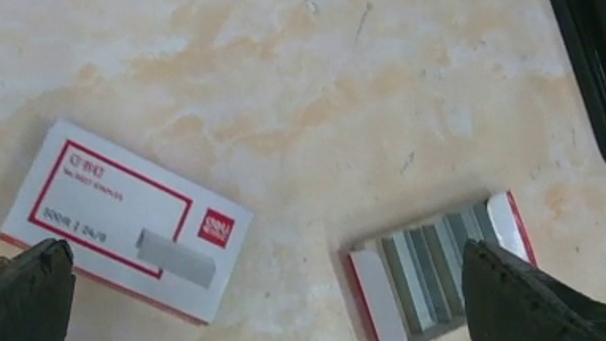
So how long's the small red-and-white box at (149,229)?
Options: 12 cm | 7 cm
-> 7 cm
Let me know the depth of the small red-and-white box at (149,229).
Options: 46 cm | 21 cm | 31 cm
-> 21 cm
For my lab report, what is the width of the small red-and-white box at (149,229)?
Options: 11 cm | 7 cm | 4 cm | 2 cm
-> 4 cm
